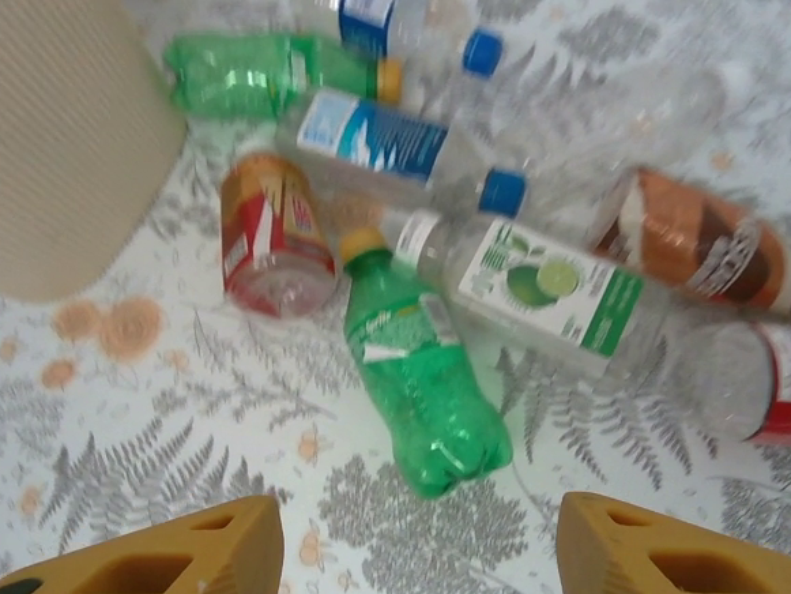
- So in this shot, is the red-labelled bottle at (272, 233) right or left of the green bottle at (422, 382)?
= left
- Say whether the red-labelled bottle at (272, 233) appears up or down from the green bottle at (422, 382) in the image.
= up
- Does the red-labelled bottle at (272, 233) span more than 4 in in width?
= no
